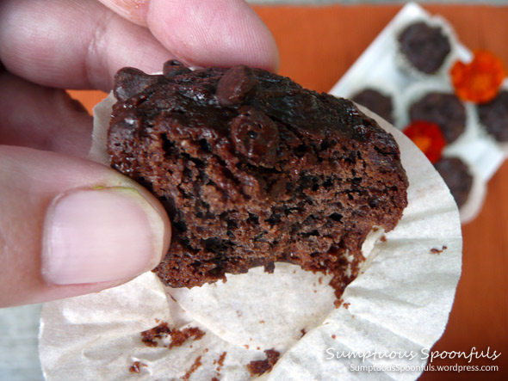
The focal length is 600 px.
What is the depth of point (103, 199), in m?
0.079
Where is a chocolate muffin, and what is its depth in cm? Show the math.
Pixel: (255, 169)
Edges: (110, 123), (397, 218)
Apparent size = sqrt((397 - 110)**2 + (218 - 123)**2) = 302 px
Physical size ~ 4.2 cm
Depth = focal length * physical size / apparent size = 600 * 4.2 / 302 = 8.3 cm
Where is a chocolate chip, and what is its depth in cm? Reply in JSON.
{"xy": [255, 137], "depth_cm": 7.7}
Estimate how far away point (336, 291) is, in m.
0.100
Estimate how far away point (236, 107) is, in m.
0.080
